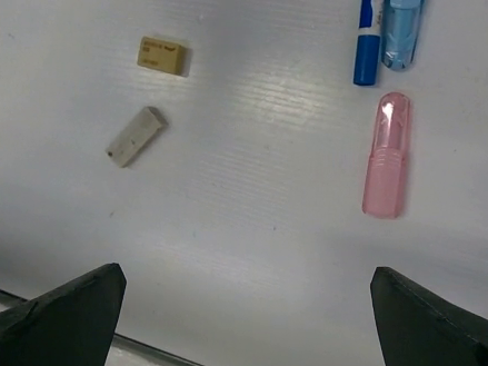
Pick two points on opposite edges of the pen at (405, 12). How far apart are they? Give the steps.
Real size ~ 2.2 cm
Edges: (385, 10), (420, 14)
Apparent size = sqrt((420 - 385)**2 + (14 - 10)**2) = 35 px
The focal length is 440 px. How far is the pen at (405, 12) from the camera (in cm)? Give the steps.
Distance = focal length * real size / apparent size = 440 * 2.2 / 35 = 27.7 cm
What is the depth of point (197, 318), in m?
0.374
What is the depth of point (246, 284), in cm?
35.5
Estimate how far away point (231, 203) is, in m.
0.345
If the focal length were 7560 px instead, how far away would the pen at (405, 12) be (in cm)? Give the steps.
Distance = focal length * real size / apparent size = 7560 * 2.2 / 35 = 475.2 cm
